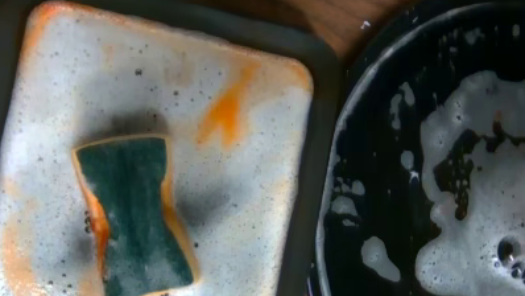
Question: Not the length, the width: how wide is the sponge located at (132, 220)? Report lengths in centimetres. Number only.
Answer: 4.9

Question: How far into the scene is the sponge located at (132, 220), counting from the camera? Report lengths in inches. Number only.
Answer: 9.3

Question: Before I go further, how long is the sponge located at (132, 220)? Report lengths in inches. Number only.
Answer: 3.4

